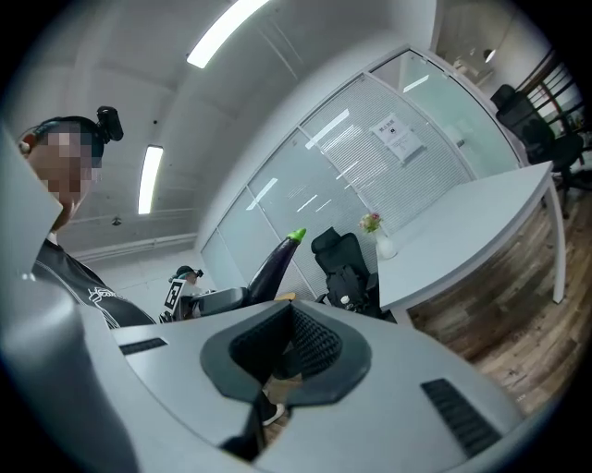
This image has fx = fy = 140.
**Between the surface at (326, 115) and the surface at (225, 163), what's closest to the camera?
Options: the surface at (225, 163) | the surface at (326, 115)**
the surface at (326, 115)

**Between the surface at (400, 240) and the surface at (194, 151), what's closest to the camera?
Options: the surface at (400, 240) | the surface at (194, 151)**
the surface at (400, 240)

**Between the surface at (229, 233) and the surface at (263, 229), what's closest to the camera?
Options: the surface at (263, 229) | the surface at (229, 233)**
the surface at (263, 229)

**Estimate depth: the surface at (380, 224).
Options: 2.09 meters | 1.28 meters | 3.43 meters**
1.28 meters

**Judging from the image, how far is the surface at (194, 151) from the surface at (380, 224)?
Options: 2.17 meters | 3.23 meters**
3.23 meters

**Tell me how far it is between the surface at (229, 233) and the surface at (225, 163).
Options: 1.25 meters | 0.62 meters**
1.25 meters

